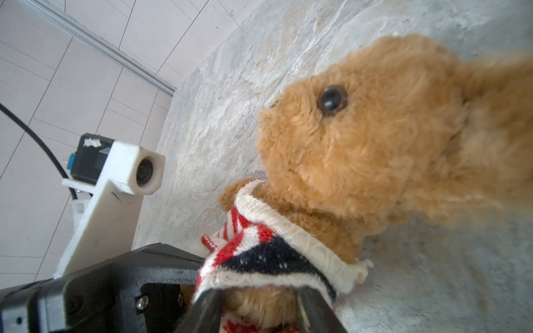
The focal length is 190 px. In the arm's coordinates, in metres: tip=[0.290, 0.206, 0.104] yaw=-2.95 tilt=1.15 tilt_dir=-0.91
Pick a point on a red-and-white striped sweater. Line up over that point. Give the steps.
Red-and-white striped sweater: pixel (259, 247)
Going straight down, the gripper lands at: (333, 284)
Offset right in the image ~ 0.018 m (as if seen from straight overhead; perspective puts the point's pixel left of the landing spot)
Offset up in the image ~ 0.014 m
Image right, in the arm's axes = (cos(yaw), sin(yaw)) = (cos(-2.95), sin(-2.95)) = (-0.982, -0.190)
Image up, in the arm's axes = (-sin(yaw), cos(yaw)) = (0.190, -0.982)
Move = offset right * image right + offset up * image up = 0.018 * (-0.982, -0.190) + 0.014 * (0.190, -0.982) = (-0.015, -0.017) m
Goal = tip + move = (0.290, 0.206) + (-0.015, -0.017) = (0.275, 0.189) m
Distance to move = sqrt((-0.015)**2 + (-0.017)**2) = 0.023 m
Lined up before moving (within 0.02 m)? 0.023 >= 0.02, so no
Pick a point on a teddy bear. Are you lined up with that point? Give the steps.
Teddy bear: pixel (374, 138)
Going straight down, the gripper lands at: (333, 284)
Offset right in the image ~ 0.068 m
Offset up in the image ~ 0.050 m
Image right, in the arm's axes = (cos(yaw), sin(yaw)) = (cos(-2.95), sin(-2.95)) = (-0.982, -0.190)
Image up, in the arm's axes = (-sin(yaw), cos(yaw)) = (0.190, -0.982)
Move = offset right * image right + offset up * image up = 0.068 * (-0.982, -0.190) + 0.050 * (0.190, -0.982) = (-0.057, -0.062) m
Goal = tip + move = (0.290, 0.206) + (-0.057, -0.062) = (0.233, 0.144) m
Distance to move = sqrt((-0.057)**2 + (-0.062)**2) = 0.084 m
Lined up (within 0.02 m)? 0.084 >= 0.02, so no
